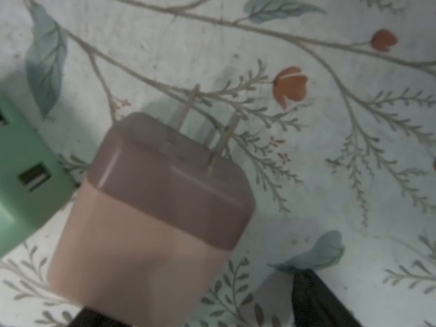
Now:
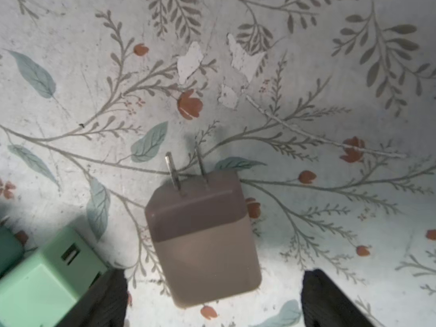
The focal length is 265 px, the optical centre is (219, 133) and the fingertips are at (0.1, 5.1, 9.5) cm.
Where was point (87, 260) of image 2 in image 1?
[22, 140]
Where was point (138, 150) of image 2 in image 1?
out of view
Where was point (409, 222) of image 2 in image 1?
out of view
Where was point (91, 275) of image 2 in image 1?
[27, 163]
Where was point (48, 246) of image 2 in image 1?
out of view
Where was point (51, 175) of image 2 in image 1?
out of view
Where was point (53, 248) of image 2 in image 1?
out of view
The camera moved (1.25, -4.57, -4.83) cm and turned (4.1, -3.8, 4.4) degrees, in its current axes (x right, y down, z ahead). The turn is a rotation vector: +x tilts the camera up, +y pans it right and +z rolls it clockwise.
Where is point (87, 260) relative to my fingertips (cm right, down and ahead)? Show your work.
In image 1: (22, 140)
Lens distortion: small, but non-square pixels can throw off triangulation
Depth by eye ≈ 12.7 cm
Right of the camera ≈ -6.3 cm
Down from the camera ≈ 5.7 cm
From the fingertips = (right, down, depth) - fingertips = (-6.3, 5.7, 12.7) - (0.1, 5.1, 9.5) = (-6.4, 0.6, 3.2) cm
Between the fingers? no
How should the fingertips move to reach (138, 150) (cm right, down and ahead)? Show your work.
In image 1: out of view, so can't triangulate
Depth by eye ≈ 12.9 cm
Right of the camera = (x - centre x) · depth / focal length = (138 - 219) · 12.9 / 265 = -3.9 cm
Down from the camera = (y - centre y) · depth / focal length = (150 - 133) · 12.9 / 265 = 0.8 cm
From the fingertips = (right, down, depth) - fingertips = (-3.9, 0.8, 12.9) - (0.1, 5.1, 9.5) = (-4.0, -4.3, 3.4) cm
Between the fingers? no
